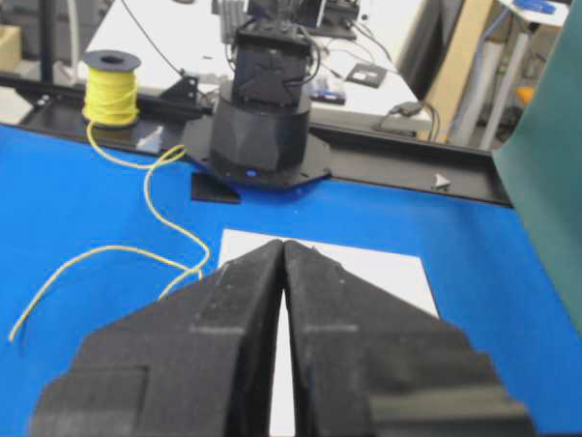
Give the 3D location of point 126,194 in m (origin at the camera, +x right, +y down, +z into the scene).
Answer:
(-0.169, -0.024, 0.646)

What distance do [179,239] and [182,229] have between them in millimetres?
14

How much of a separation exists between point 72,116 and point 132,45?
356 millimetres

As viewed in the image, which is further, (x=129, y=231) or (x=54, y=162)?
(x=54, y=162)

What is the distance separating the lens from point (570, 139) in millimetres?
593

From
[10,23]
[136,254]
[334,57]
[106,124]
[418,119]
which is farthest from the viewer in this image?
[10,23]

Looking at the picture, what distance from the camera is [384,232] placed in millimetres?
676

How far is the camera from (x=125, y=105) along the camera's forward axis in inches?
29.82

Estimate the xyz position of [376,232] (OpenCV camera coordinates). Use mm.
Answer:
(92, 15, 673)

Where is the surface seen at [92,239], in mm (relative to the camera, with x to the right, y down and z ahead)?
(-181, 19, 571)

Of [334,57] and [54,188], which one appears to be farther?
[334,57]

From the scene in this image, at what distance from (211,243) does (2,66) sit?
251.3 cm

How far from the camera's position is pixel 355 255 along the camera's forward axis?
62.4 cm

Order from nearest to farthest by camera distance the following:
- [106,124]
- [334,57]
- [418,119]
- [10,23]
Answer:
[106,124] → [418,119] → [334,57] → [10,23]

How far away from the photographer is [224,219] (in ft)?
2.107

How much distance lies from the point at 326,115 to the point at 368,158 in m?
0.194

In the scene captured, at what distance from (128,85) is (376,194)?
0.322 meters

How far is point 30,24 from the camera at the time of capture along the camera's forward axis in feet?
9.768

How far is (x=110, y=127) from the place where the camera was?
2.497 ft

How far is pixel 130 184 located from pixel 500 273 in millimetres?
396

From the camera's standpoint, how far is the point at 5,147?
2.266ft

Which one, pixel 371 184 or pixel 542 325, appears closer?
pixel 542 325

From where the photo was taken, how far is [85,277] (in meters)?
0.523
